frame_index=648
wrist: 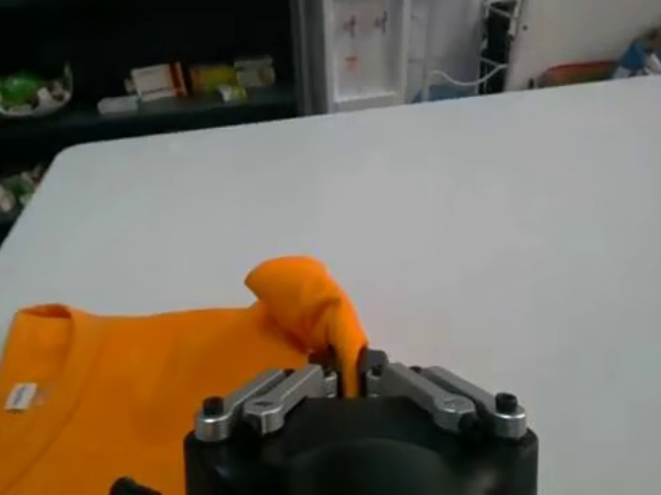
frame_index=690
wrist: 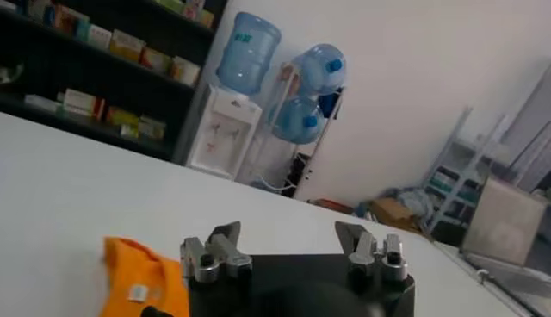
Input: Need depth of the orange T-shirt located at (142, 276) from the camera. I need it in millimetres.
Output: Around 274mm
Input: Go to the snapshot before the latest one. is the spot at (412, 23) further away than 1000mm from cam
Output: Yes
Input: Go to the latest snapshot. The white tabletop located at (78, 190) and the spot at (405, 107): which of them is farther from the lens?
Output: The spot at (405, 107)
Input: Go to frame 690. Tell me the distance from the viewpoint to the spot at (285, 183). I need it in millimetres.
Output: Around 2120mm
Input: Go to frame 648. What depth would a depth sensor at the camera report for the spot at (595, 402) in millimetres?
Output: Around 271mm
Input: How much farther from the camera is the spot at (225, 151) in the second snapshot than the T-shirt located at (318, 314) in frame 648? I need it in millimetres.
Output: 1353mm
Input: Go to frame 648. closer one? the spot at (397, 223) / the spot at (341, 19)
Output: The spot at (397, 223)
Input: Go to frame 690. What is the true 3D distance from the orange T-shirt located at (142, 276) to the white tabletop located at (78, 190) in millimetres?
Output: Around 198mm
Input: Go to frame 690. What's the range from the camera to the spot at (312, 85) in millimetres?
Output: Around 1578mm
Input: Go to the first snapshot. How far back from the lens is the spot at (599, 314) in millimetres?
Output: Around 325mm
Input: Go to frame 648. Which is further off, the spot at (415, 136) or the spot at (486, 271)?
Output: The spot at (415, 136)
